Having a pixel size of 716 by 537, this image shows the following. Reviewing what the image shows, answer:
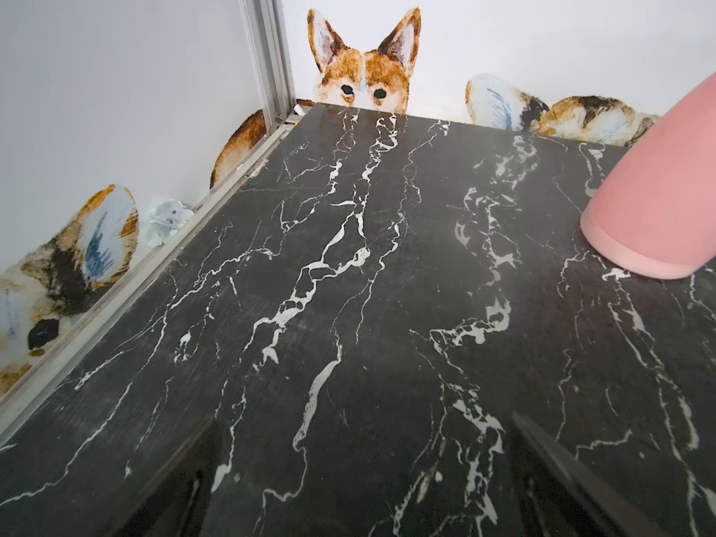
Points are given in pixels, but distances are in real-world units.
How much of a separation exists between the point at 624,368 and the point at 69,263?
15.57 inches

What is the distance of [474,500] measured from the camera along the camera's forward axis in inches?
5.48

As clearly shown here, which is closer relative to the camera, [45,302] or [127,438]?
[127,438]

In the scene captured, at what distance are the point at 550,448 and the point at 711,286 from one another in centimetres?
24.5

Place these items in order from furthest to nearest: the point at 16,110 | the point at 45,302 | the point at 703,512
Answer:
1. the point at 45,302
2. the point at 16,110
3. the point at 703,512

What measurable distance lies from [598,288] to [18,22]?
1.373ft

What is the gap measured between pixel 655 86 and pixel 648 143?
0.628 feet

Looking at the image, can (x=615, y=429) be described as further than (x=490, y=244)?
No

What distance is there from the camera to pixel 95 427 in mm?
161

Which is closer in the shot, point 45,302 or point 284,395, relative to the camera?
point 284,395

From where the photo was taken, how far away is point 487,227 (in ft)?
0.83

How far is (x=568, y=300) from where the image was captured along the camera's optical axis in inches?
8.05

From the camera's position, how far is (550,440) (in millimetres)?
78

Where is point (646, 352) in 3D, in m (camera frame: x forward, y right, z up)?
(0.181, 0.177, -0.048)

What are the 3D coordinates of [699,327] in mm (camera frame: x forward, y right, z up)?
(190, 222, -35)

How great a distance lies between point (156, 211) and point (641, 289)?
0.41m

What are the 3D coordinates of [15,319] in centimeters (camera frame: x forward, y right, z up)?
(21.7, -24.1, -3.3)

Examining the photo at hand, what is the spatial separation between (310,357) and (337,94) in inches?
13.59

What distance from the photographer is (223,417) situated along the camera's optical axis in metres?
0.16

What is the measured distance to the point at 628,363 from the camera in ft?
0.58

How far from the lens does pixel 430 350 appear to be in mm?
185

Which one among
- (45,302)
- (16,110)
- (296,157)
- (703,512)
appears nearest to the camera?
(703,512)

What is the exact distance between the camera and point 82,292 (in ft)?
0.83
